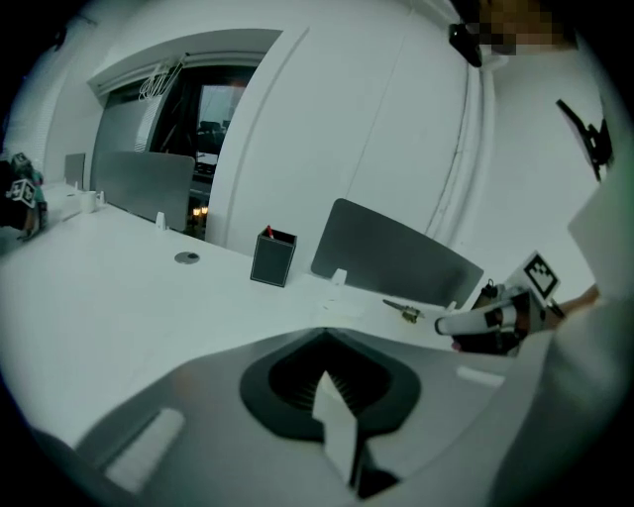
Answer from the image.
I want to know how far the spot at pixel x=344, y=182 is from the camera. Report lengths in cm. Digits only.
57.6
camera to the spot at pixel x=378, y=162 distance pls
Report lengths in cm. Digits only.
55.8
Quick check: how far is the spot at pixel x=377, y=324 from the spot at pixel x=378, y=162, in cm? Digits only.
61.7
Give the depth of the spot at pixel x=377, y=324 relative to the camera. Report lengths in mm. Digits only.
336
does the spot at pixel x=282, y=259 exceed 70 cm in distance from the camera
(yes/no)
No
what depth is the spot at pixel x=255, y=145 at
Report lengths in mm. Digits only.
480
